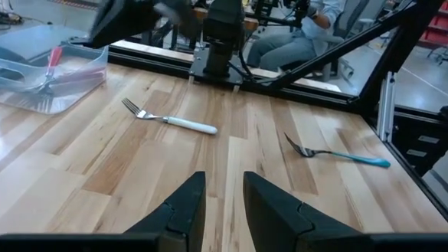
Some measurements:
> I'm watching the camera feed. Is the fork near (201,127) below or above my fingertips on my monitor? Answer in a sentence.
In the 2D image, the fork near (201,127) is above the fingertips.
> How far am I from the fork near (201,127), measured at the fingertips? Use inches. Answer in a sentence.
Distance from the claw tips to the fork near (201,127) is estimated at 12.3 in.
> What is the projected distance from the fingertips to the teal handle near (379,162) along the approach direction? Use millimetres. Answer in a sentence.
The remaining forward travel before the fingers are even with the teal handle near (379,162) is 298 mm.
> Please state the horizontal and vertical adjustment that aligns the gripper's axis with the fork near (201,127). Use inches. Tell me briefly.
You'd move 0.6 in to the left and 2.7 in down.
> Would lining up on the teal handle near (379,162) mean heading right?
Yes.
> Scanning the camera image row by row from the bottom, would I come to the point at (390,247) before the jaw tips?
Yes.
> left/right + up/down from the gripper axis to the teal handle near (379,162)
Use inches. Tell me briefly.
You'd move 11.7 in to the right and 5.1 in down.
